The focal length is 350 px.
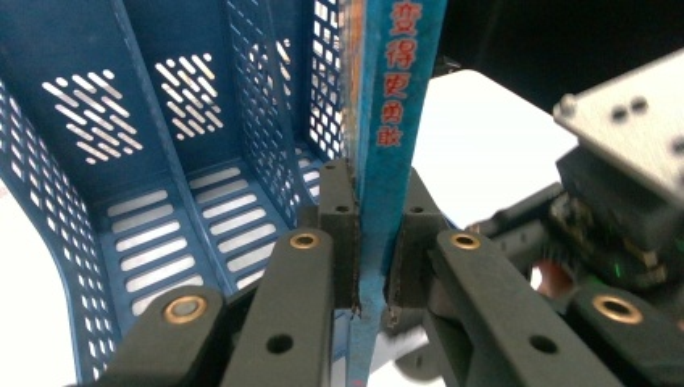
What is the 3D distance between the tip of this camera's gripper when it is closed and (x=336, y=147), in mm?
284

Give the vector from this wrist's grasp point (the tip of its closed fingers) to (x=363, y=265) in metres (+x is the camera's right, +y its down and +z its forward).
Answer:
(-0.004, 0.017, -0.018)

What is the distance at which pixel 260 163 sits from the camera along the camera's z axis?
36.9 cm

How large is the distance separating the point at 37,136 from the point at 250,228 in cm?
18.7

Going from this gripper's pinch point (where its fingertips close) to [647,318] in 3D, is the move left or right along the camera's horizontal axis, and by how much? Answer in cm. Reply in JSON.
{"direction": "right", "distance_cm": 4.0}

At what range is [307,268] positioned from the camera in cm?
6.8

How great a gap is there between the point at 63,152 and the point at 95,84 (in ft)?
0.237

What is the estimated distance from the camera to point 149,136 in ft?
1.143

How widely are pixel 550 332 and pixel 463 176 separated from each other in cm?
41.2

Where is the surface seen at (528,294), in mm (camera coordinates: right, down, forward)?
(33, 18, 61)

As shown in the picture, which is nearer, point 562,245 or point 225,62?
point 562,245

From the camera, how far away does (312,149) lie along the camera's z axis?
17.45 inches

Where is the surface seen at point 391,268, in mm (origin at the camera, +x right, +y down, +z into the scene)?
(13, 20, 93)

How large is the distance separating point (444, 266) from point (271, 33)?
21.2cm

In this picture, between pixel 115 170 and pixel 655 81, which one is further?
pixel 115 170

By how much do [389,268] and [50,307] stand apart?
333 millimetres

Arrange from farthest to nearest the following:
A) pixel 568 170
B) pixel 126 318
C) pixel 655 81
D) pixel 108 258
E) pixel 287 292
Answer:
pixel 108 258
pixel 126 318
pixel 568 170
pixel 655 81
pixel 287 292

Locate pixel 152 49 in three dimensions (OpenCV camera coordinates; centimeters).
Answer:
(-16.3, -12.5, 29.9)

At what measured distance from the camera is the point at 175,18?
29.3 cm

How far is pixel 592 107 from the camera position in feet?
0.433

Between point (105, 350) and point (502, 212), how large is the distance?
0.859ft

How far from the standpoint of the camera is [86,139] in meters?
0.317

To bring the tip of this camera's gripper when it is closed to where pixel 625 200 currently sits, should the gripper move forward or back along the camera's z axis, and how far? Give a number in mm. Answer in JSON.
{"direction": "forward", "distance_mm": 21}

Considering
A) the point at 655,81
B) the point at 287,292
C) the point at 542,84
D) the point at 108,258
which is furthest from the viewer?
the point at 542,84

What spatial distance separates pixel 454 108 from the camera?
21.80 inches

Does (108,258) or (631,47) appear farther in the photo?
(631,47)

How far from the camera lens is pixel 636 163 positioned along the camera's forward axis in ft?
0.389
